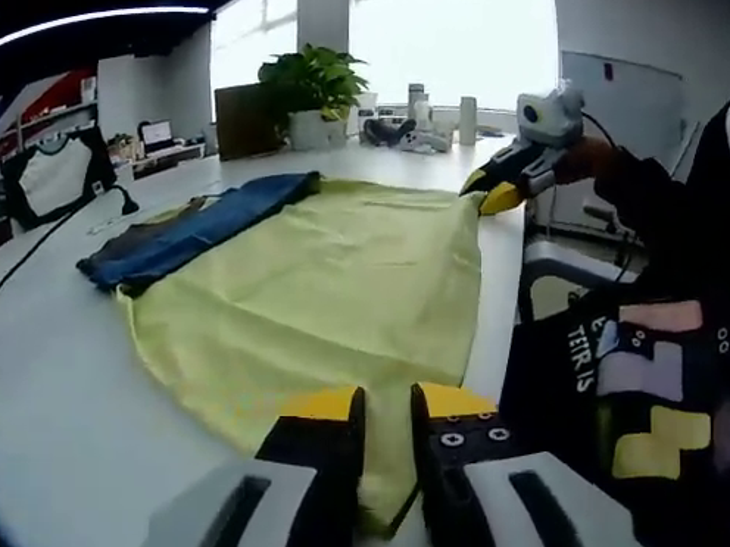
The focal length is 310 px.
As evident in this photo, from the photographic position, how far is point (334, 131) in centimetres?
90.5

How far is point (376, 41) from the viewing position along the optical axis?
2.13m

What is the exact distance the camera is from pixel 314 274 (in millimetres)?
216

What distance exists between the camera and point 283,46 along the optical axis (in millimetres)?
2604

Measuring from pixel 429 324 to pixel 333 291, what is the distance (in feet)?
0.21

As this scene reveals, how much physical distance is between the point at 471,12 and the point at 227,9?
3.30m

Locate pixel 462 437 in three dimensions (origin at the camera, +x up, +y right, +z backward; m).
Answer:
(-0.046, 0.026, -0.074)

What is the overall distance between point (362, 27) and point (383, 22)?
0.21 m

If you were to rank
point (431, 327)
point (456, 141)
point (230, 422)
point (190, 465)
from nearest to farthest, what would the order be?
point (190, 465) → point (230, 422) → point (431, 327) → point (456, 141)

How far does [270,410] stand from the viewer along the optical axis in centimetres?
11.8

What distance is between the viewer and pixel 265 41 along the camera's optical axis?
267.8cm

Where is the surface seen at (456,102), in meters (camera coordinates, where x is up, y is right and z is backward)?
(1.351, 0.712, -2.093)

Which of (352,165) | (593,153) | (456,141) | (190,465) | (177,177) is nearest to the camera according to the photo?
(190,465)

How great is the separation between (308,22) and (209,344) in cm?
329.7

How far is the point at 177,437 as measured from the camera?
10.0 centimetres

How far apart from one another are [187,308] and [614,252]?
2.40 meters

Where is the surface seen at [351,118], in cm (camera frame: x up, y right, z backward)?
(58.2, -6.2, -106.2)

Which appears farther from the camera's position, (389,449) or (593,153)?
(593,153)

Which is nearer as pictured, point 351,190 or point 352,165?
point 351,190

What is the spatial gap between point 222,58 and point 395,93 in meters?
2.67

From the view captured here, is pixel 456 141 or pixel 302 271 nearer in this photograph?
pixel 302 271

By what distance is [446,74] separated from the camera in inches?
79.23

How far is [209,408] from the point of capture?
0.12m
